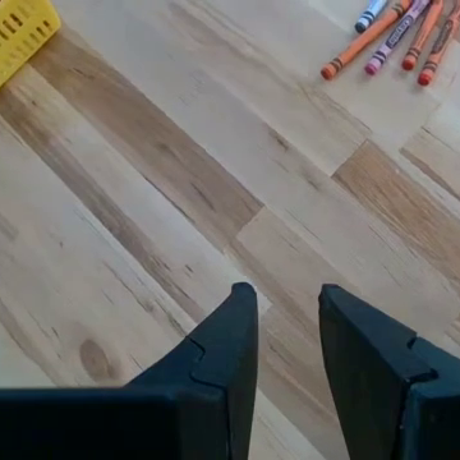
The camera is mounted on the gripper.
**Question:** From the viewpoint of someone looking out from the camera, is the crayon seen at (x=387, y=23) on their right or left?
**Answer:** Right

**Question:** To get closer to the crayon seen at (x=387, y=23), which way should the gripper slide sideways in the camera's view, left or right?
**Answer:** Right

